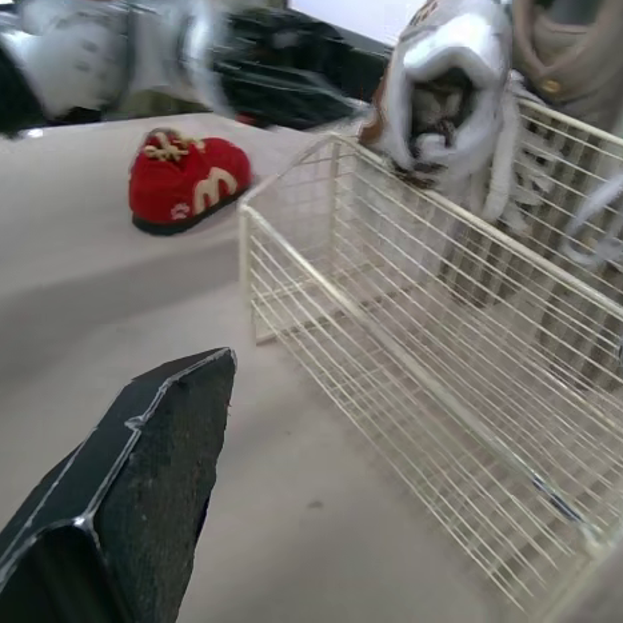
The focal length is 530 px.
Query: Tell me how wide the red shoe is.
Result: 7.3 centimeters wide.
